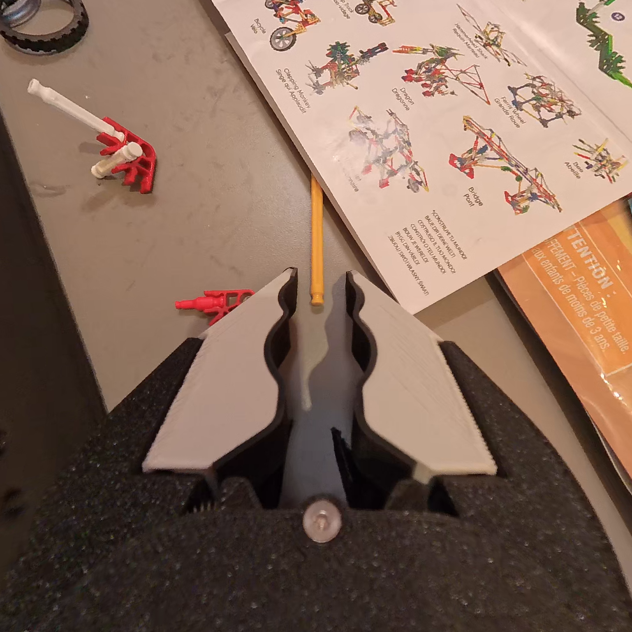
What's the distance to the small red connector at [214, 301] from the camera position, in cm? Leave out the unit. 14.5
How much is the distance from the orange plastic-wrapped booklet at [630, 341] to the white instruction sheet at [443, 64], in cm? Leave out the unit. 15.3
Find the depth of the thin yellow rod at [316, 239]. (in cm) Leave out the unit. 15.1
